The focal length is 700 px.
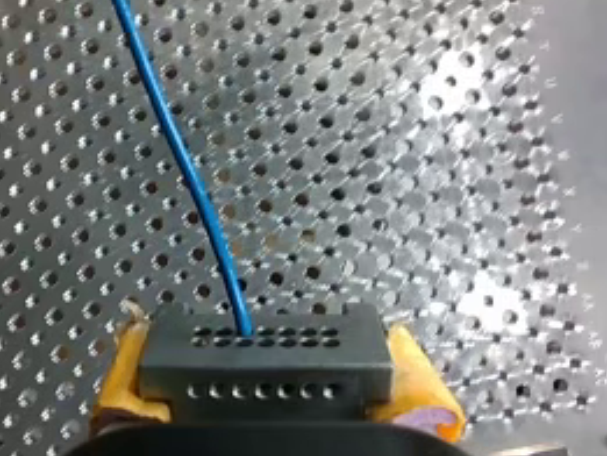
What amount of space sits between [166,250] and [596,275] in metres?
0.231

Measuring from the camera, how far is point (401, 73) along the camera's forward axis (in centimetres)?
38.9

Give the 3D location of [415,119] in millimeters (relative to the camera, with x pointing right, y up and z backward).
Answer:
(60, 58, -388)

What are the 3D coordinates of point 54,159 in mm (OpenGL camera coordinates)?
(-134, 37, -370)

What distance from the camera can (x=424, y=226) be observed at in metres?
0.383

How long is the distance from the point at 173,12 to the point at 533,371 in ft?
0.897

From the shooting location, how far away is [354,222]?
14.98 inches

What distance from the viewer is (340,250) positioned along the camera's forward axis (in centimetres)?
37.9

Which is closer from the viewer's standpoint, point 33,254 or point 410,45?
point 33,254

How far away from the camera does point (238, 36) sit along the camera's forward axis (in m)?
0.383

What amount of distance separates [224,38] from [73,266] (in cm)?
14.8

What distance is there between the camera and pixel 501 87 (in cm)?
39.2

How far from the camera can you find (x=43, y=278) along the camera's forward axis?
1.200 ft

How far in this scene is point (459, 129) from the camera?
38.9cm

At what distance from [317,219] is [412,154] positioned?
0.063 meters
